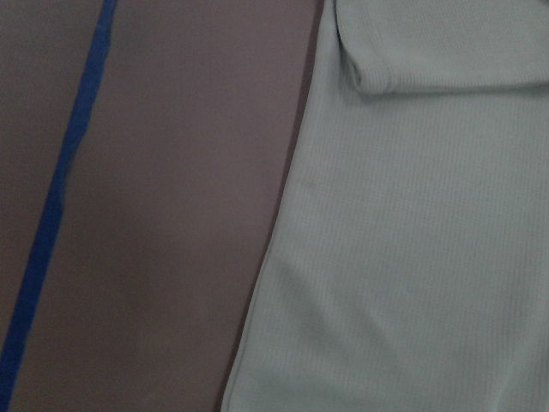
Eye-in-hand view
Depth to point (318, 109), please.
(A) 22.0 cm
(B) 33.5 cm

A

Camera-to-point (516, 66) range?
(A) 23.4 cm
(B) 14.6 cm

A

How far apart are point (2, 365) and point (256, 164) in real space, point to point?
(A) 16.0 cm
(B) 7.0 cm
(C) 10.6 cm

A

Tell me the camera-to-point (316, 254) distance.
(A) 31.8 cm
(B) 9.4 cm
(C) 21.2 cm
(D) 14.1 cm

C

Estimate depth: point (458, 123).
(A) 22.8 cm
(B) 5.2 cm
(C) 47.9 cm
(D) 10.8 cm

A

